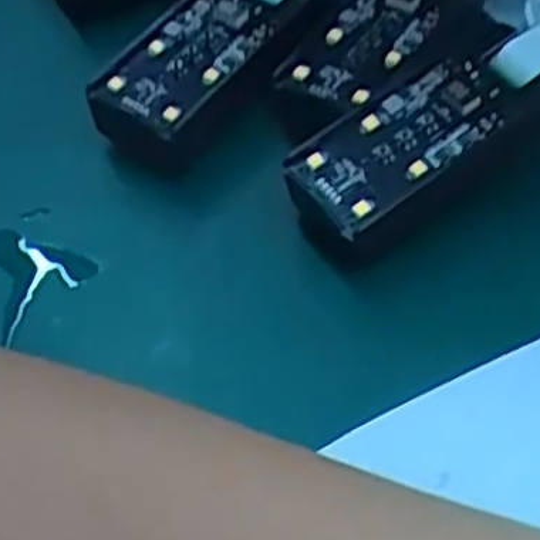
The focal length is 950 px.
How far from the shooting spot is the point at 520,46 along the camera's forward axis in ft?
1.198

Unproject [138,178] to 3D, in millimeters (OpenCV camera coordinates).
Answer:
(-51, -36, 380)

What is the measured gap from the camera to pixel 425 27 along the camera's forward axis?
396mm

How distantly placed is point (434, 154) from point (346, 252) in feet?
0.156

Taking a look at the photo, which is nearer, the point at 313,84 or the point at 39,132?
the point at 313,84

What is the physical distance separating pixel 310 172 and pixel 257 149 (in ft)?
0.104

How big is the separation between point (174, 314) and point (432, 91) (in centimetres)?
12.6

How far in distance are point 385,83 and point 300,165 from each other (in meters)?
0.051

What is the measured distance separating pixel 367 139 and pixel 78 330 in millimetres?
125

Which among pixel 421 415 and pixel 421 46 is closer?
pixel 421 415

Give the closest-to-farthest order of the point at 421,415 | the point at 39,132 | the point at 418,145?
the point at 421,415, the point at 418,145, the point at 39,132

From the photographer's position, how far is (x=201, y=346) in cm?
35.0

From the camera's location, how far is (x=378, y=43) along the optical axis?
392mm

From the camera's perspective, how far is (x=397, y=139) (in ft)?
1.134

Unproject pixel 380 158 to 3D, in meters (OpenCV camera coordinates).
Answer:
(0.040, -0.040, 0.345)

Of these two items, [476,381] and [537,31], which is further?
[537,31]

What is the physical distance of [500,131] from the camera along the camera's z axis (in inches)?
13.60

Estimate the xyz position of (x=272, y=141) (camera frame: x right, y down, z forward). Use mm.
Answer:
(1, -48, 364)

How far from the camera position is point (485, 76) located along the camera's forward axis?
0.354 metres

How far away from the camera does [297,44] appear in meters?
0.388

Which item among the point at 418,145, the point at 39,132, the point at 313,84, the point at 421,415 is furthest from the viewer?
the point at 39,132

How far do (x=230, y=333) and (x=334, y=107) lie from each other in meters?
0.095

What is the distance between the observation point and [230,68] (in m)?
0.394
